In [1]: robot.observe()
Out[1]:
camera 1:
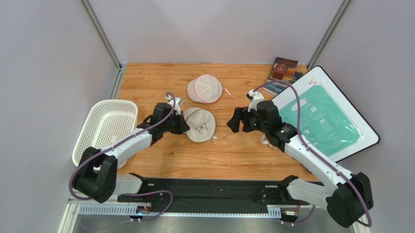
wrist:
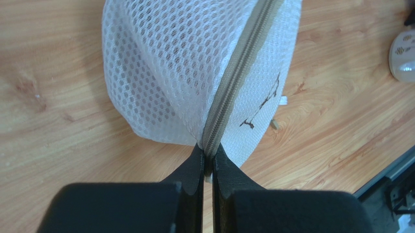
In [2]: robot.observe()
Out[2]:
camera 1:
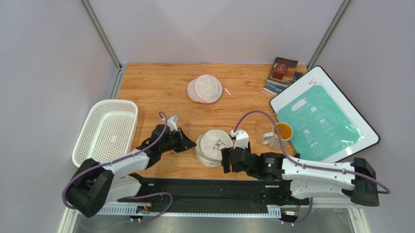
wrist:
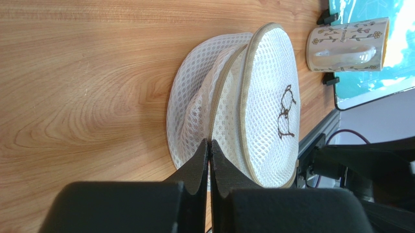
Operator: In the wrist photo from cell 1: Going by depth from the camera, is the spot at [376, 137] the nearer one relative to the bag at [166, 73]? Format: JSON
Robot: {"result": false}
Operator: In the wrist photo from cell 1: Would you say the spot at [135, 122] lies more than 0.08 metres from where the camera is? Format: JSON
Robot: {"result": true}
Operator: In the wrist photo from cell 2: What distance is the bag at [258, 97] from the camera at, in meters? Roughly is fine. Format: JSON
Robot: {"result_m": 0.17}
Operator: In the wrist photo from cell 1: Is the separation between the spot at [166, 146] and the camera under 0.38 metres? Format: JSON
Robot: {"result": true}
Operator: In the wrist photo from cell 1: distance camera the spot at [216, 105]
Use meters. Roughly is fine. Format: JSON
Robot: {"result_m": 0.10}
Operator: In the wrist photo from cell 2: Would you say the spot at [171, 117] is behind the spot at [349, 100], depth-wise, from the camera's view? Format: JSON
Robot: {"result": false}
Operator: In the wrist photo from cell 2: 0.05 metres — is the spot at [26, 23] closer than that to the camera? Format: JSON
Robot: {"result": false}
